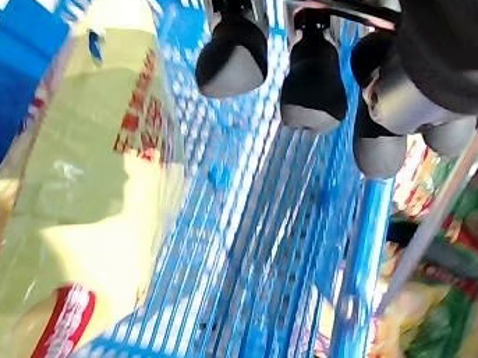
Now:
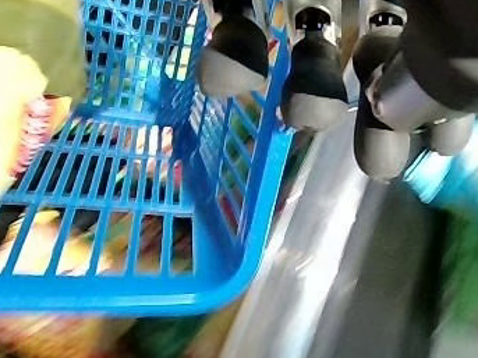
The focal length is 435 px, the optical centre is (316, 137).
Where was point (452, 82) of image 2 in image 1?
on the gripper
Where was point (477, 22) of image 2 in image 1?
on the gripper
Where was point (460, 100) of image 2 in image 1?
on the gripper
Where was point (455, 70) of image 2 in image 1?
on the gripper
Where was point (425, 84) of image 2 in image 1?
on the gripper
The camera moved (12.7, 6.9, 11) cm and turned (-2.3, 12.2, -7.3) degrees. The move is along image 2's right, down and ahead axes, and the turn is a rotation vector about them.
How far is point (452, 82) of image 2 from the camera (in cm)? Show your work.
Match in image 1: it moves with the camera, so can't triangulate
Depth ≈ 7.5 cm
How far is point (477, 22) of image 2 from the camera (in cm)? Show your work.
Match in image 1: it moves with the camera, so can't triangulate
Depth ≈ 6.1 cm
